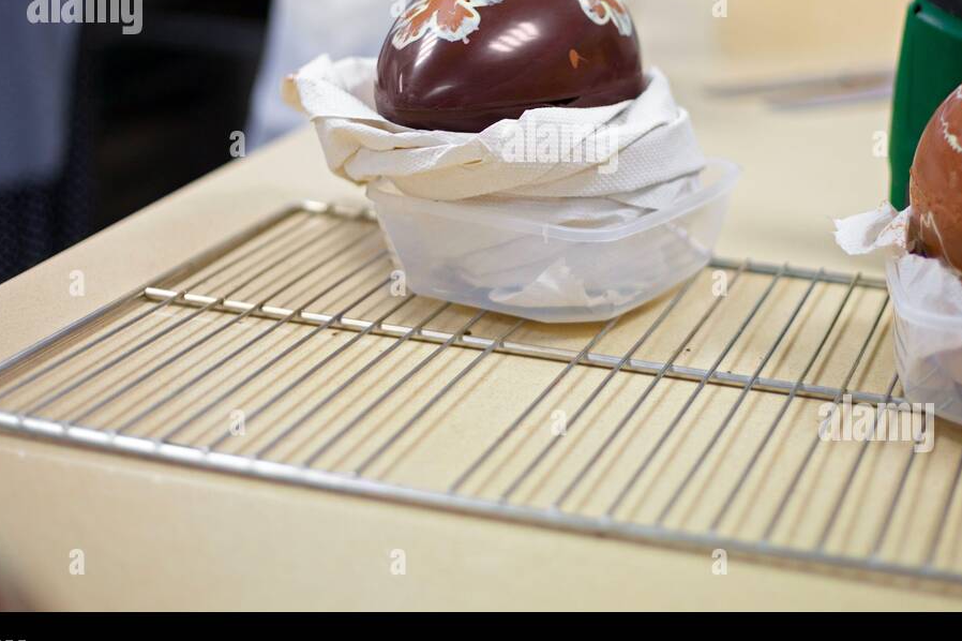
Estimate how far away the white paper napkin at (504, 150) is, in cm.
75.6
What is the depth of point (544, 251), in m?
0.77
